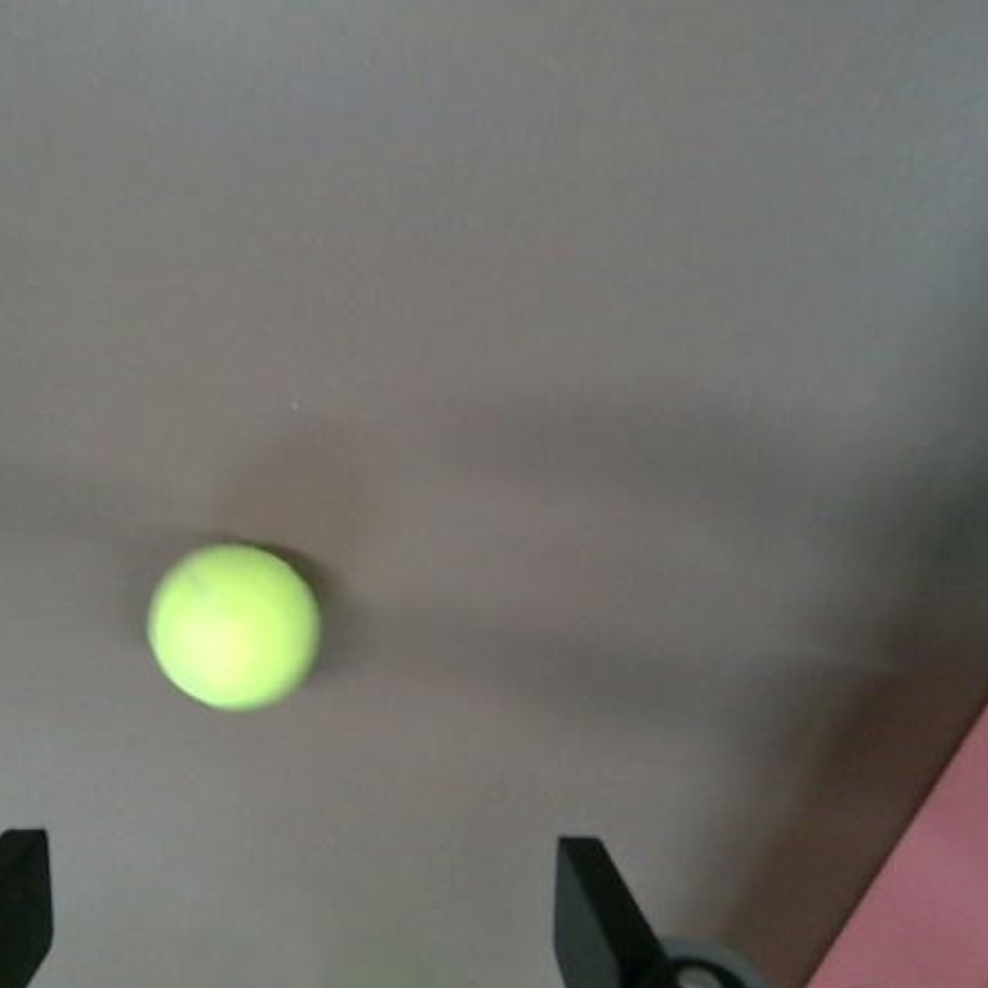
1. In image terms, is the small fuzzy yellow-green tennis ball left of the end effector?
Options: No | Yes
Yes
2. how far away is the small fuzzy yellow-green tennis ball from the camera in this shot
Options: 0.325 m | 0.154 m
0.325 m
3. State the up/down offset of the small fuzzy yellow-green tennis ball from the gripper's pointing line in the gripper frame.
Up 0.011 m.
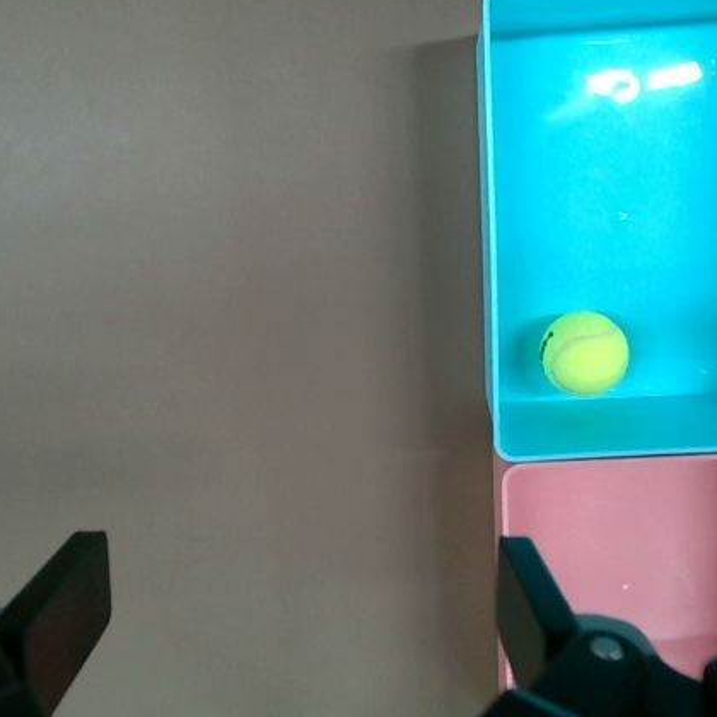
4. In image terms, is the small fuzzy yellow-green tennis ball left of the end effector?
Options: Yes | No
No
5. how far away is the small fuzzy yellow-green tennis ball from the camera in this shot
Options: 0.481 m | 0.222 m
0.481 m
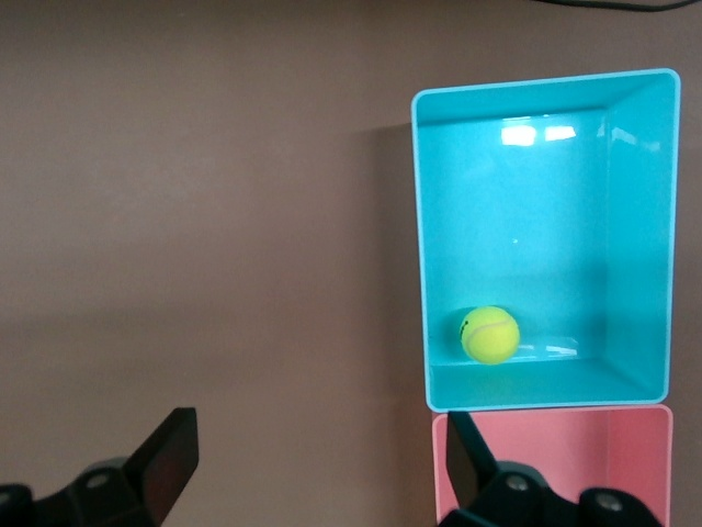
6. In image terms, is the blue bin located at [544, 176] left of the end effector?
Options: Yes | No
No
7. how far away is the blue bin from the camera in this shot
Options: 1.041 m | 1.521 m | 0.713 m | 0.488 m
0.488 m
